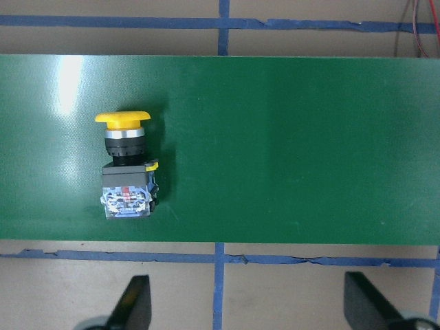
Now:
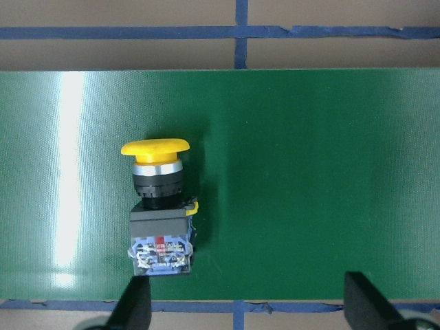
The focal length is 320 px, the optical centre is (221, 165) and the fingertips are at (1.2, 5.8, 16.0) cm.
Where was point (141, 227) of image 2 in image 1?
[111, 179]
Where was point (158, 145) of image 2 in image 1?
[123, 114]
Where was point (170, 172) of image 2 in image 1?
[133, 136]
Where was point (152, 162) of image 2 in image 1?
[119, 128]
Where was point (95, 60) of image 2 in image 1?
[94, 44]
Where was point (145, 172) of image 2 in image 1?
[113, 136]
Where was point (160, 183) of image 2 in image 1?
[125, 144]
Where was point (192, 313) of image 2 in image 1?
[180, 263]
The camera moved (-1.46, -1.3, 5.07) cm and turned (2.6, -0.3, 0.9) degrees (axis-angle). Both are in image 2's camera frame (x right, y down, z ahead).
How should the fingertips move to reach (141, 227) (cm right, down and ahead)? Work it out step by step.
Match in image 1: (111, 179)
Lens distortion: small
Corrected for the turn = (111, 179) rotated by (-2.6, 0.3, -0.9) degrees = (113, 195)
Shift in y = 195 − 227 = -32 px
Pixels from centre = 195 − 165 = 30 px
Depth = (focal length × move down − pixels from centre × move ahead) ÷ shift = (320 × (-1.3) − 30 × 5.07) ÷ (-32) = (-416 − 152.1) ÷ (-32) = -568.1 ÷ (-32) = 17.8 cm
Right of the camera = (x − centre x) × depth ÷ focal length = (141 − 221) × 17.8 ÷ 320 = -4.5 cm
Down from the camera = (y − centre y) × depth ÷ focal length = (227 − 165) × 17.8 ÷ 320 = 3.4 cm
From the fingertips = (right, down, depth) − fingertips = (-4.5, 3.4, 17.8) − (1.2, 5.8, 16.0) = (-5.7, -2.4, 1.8) cm
Would closing now pinch that exact spot? no
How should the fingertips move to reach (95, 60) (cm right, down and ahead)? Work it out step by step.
Match in image 1: (94, 44)
Lens distortion: small
Corrected for the turn = (94, 44) rotated by (-2.6, 0.3, -0.9) degrees = (96, 63)
Shift in y = 63 − 60 = 3 px, too small to triangulate
Estimated depth ≈ 26.7 cm
Right of the camera = (x − centre x) × depth ÷ focal length = (95 − 221) × 26.7 ÷ 320 = -10.5 cm
Down from the camera = (y − centre y) × depth ÷ focal length = (60 − 165) × 26.7 ÷ 320 = -8.8 cm
From the fingertips = (right, down, depth) − fingertips = (-10.5, -8.8, 26.7) − (1.2, 5.8, 16.0) = (-11.7, -14.6, 10.7) cm
Would closing now pinch that exact spot? no
